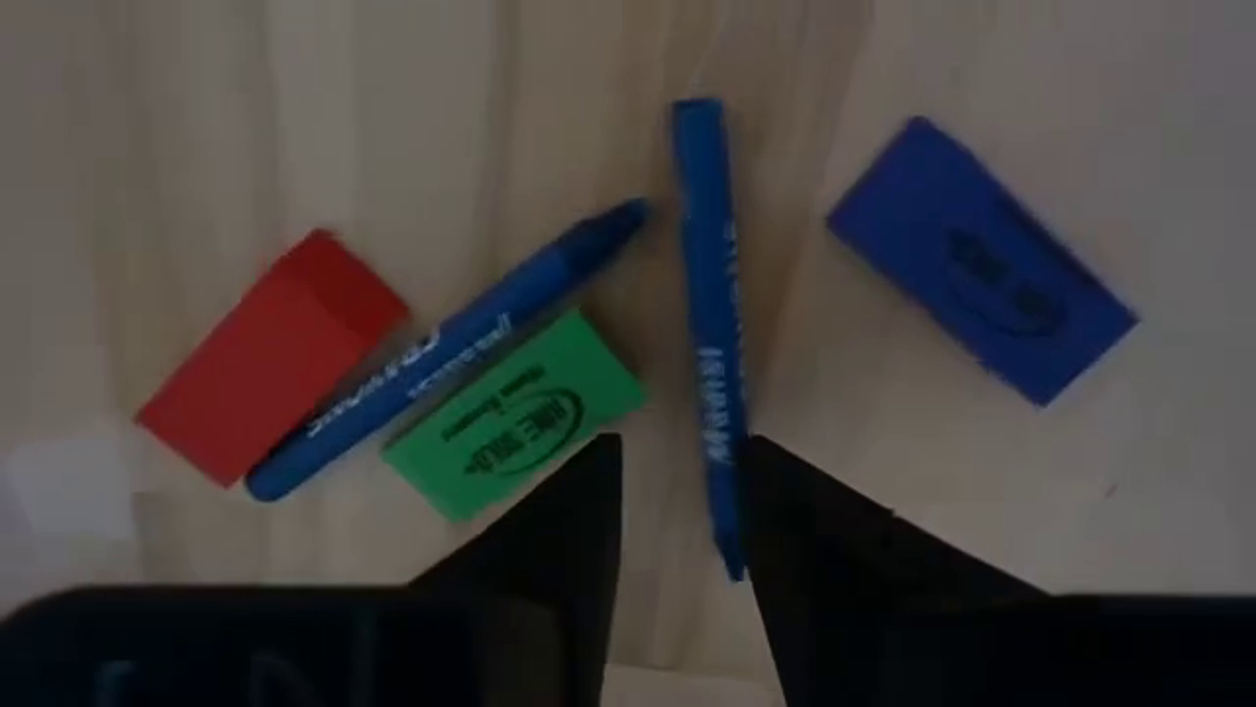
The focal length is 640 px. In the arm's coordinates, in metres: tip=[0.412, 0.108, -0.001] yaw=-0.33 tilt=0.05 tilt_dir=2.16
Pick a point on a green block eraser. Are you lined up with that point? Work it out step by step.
Green block eraser: pixel (515, 415)
Where the gripper would land: (688, 448)
Gap right in the picture: about -0.030 m
Gap up in the picture: about 0.009 m
Picture right, in the arm's axes = (cos(yaw), sin(yaw)) = (cos(-0.33), sin(-0.33)) = (0.946, -0.324)
Picture up, in the arm's axes = (-sin(yaw), cos(yaw)) = (0.324, 0.946)
Move = gap right * picture right + gap up * picture up = -0.030 * (0.946, -0.324) + 0.009 * (0.324, 0.946) = (-0.025, 0.018) m
Goal = tip + move = (0.412, 0.108) + (-0.025, 0.018) = (0.387, 0.126) m
Distance to move = sqrt((-0.025)^2 + 0.018^2) = 0.031 m
Lined up (within 0.02 m)? 0.031 >= 0.02, so no
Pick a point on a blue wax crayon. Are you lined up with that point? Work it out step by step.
Blue wax crayon: pixel (705, 317)
Where the gripper would land: (688, 448)
Gap right in the picture: about 0.002 m
Gap up in the picture: about 0.027 m
Picture right, in the arm's axes = (cos(yaw), sin(yaw)) = (cos(-0.33), sin(-0.33)) = (0.946, -0.324)
Picture up, in the arm's axes = (-sin(yaw), cos(yaw)) = (0.324, 0.946)
Move = gap right * picture right + gap up * picture up = 0.002 * (0.946, -0.324) + 0.027 * (0.324, 0.946) = (0.011, 0.025) m
Goal = tip + move = (0.412, 0.108) + (0.011, 0.025) = (0.423, 0.133) m
Distance to move = sqrt(0.011^2 + 0.025^2) = 0.027 m
Lined up (within 0.02 m)? 0.027 >= 0.02, so no
